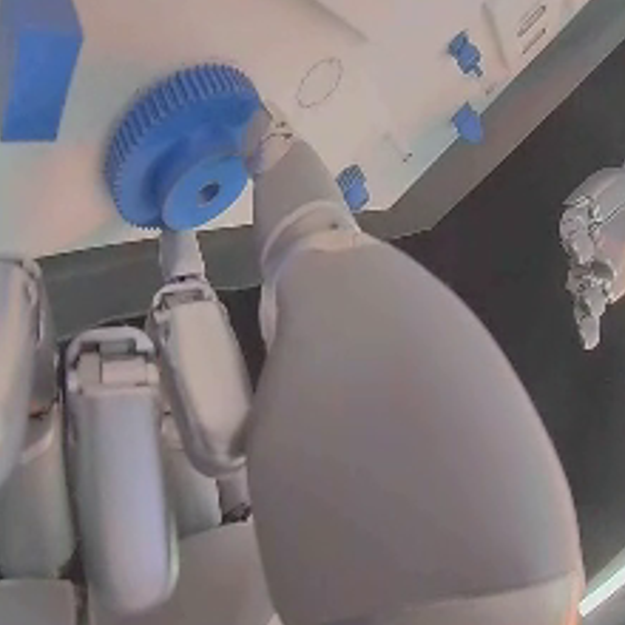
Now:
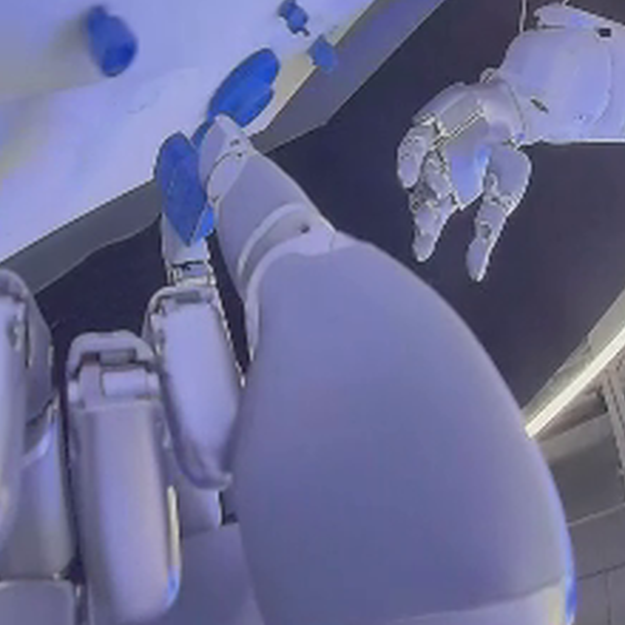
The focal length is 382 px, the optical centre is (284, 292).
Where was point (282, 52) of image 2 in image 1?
[442, 103]
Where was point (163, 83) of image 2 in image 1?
[353, 69]
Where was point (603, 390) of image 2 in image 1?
out of view
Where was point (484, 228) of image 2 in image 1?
out of view
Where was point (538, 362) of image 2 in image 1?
out of view
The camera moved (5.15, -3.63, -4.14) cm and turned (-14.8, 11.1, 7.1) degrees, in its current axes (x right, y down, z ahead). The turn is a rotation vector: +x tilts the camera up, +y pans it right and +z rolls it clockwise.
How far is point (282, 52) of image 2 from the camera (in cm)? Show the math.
Match in image 1: (442, 103)
Lens distortion: too large to triangulate
Estimated depth ≈ 27.3 cm
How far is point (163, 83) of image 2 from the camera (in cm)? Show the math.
Match in image 1: (353, 69)
Lens distortion: too large to triangulate
Estimated depth ≈ 17.9 cm
